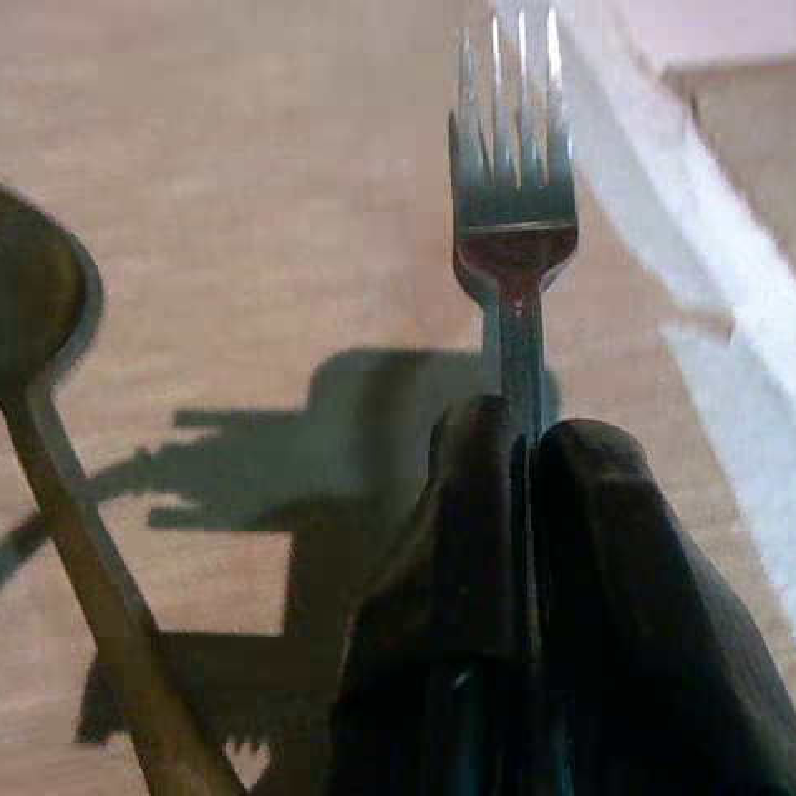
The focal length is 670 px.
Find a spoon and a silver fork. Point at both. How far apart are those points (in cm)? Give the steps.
Spoon: pixel (17, 281), depth ≈ 15.1 cm
Silver fork: pixel (514, 211), depth ≈ 16.6 cm
Offset across the image ≈ 11.6 cm
Depth offset = 16.6 - 15.1 = 1.5 cm
Total distance = √(offset across the image² + depth offset²) = √(11.6² + 1.5²) = 11.7 cm
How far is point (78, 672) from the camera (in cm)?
11.1
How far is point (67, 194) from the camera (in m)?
0.175
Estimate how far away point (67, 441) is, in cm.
13.4
